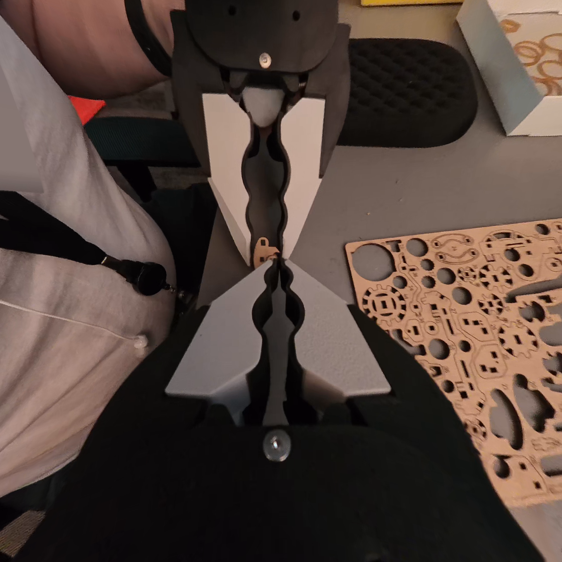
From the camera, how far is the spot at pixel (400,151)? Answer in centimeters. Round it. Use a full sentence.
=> In this image, the depth of the spot at pixel (400,151) is roughly 21 cm.
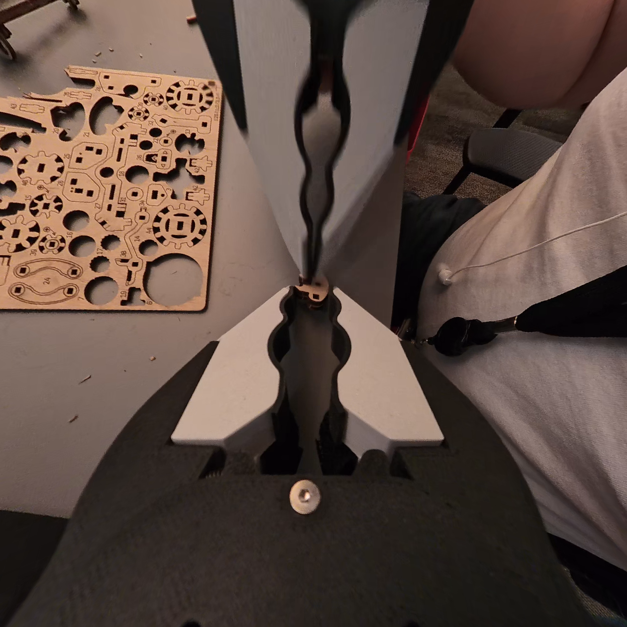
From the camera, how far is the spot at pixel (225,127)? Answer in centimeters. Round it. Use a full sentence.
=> In this image, the depth of the spot at pixel (225,127) is roughly 18 cm.
